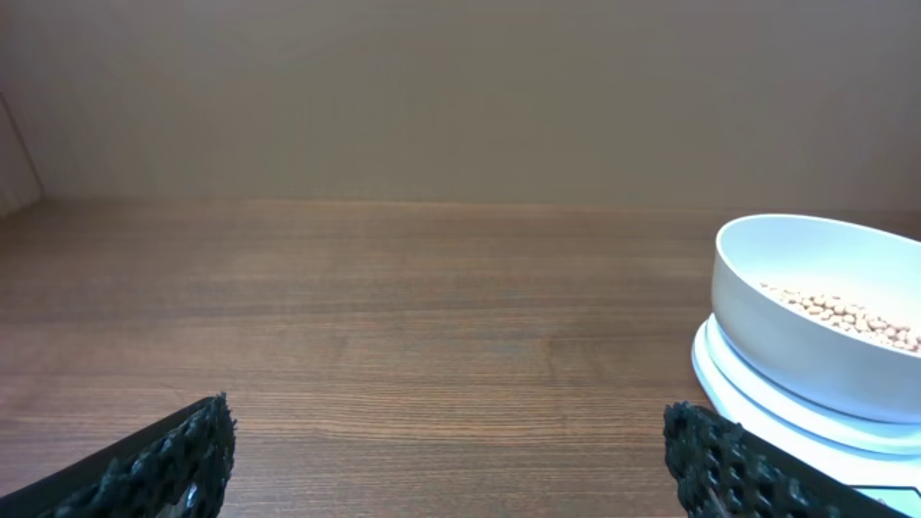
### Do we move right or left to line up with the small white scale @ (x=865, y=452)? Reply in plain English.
Right for the small white scale @ (x=865, y=452).

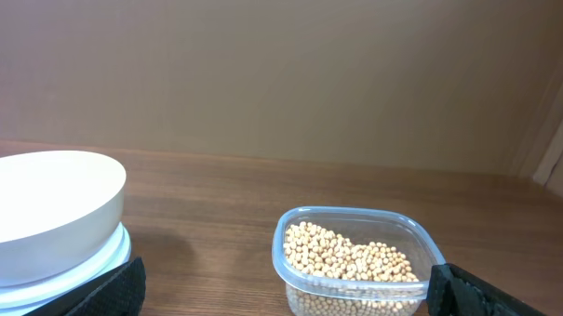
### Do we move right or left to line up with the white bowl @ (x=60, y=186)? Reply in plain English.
Left for the white bowl @ (x=60, y=186).

